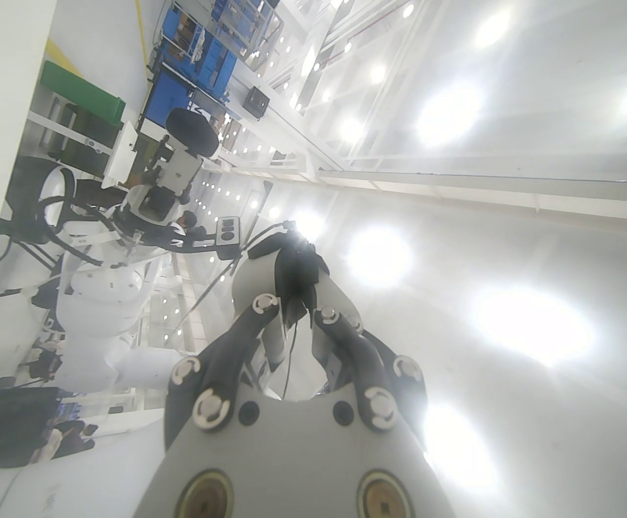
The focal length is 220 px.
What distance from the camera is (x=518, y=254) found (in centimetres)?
291.7

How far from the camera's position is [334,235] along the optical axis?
4.90 m

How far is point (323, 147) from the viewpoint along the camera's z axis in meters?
5.14

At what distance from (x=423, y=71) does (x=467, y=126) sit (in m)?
1.51

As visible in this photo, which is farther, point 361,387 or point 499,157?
point 499,157

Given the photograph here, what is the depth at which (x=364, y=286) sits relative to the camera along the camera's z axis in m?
4.16

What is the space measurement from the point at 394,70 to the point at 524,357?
5183 millimetres

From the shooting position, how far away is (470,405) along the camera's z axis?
9.283 ft

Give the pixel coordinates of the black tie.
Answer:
(293, 339)

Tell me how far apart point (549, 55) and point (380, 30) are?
10.734 ft

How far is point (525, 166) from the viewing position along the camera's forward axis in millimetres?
2902

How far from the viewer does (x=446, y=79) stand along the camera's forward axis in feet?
12.10

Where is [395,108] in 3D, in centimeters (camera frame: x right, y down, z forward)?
(184.4, -292.5, 431.5)

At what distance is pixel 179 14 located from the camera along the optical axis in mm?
3747

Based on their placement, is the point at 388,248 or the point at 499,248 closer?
the point at 499,248

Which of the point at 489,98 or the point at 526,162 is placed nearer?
the point at 526,162

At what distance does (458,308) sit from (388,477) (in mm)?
3901

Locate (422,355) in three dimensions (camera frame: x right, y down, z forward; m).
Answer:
(1.829, 1.489, 3.308)
